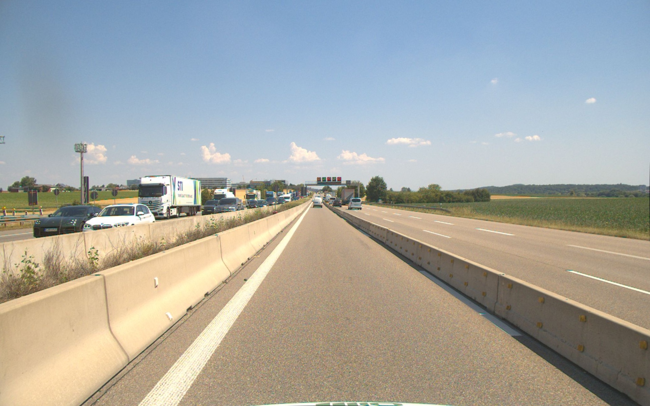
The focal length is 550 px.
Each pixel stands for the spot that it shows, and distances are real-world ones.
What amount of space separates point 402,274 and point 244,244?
4.47 metres

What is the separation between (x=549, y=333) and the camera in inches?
236

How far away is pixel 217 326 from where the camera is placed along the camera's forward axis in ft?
21.7

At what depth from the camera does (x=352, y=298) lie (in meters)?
8.64

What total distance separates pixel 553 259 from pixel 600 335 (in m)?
10.8

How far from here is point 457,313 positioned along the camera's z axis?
759 cm

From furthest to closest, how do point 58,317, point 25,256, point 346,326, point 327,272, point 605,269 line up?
point 605,269
point 327,272
point 25,256
point 346,326
point 58,317

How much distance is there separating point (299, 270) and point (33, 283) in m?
5.29

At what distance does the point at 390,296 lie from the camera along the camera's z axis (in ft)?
29.4

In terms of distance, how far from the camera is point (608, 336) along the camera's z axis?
15.9 feet

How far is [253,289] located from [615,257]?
38.2 ft

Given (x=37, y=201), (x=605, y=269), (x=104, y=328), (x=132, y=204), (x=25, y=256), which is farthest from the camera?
(x=37, y=201)

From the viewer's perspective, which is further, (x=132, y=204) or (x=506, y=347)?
(x=132, y=204)

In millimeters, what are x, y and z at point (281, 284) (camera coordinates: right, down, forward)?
(-899, 1487, 10093)

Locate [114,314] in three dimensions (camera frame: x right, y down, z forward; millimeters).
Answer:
(-2014, 1023, 5094)

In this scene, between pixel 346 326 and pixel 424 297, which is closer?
pixel 346 326

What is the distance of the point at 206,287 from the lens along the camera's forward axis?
857 cm

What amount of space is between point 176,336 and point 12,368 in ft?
9.18

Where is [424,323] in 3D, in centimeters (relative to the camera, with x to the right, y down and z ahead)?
(119, 150, 689)

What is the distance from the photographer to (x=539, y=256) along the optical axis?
51.8 feet

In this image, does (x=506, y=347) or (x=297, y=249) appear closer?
(x=506, y=347)

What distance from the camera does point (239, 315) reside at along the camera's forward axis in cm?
734

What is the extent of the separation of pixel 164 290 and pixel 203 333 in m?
0.91
